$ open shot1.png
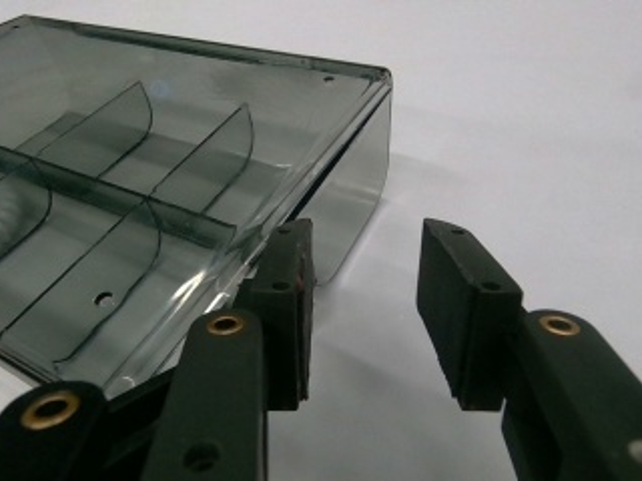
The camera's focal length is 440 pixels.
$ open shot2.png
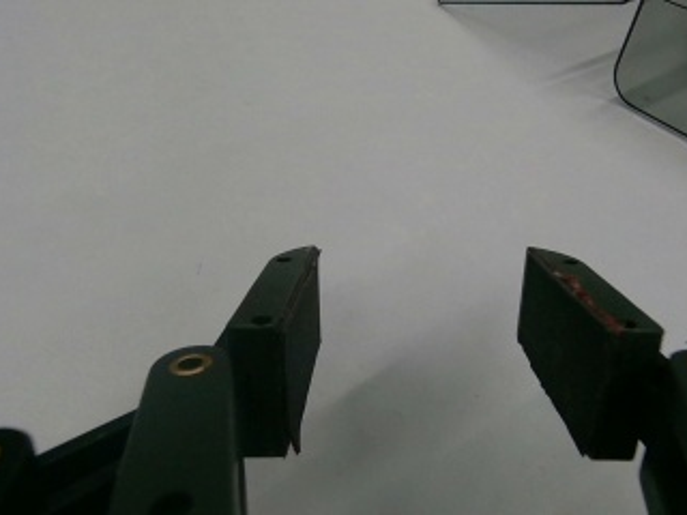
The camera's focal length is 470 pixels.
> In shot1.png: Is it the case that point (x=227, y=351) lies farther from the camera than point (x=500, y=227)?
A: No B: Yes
A
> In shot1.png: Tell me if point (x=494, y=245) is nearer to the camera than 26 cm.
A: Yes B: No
A
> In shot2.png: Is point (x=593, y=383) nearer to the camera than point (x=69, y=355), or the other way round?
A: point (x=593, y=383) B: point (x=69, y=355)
A
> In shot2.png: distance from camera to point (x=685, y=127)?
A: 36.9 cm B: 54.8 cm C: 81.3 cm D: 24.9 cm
D
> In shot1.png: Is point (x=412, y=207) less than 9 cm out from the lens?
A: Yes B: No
B
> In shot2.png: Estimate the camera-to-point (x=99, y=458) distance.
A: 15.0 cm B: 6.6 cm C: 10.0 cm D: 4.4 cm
B
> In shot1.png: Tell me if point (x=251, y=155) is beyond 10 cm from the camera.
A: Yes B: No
A
